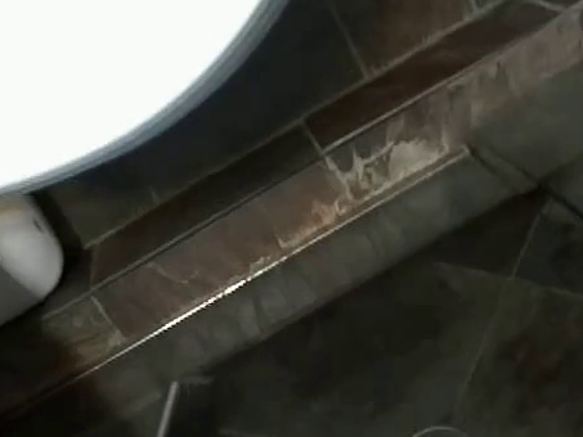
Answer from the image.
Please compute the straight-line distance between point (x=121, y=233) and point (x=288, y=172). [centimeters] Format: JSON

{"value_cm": 24.7}

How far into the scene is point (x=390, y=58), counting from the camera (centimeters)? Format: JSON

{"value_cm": 120.1}

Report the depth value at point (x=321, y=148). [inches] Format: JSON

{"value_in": 42.5}

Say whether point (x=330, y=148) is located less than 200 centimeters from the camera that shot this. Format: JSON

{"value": true}

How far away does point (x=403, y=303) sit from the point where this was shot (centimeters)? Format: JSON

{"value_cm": 124.9}

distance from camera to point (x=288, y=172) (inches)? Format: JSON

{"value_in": 41.9}

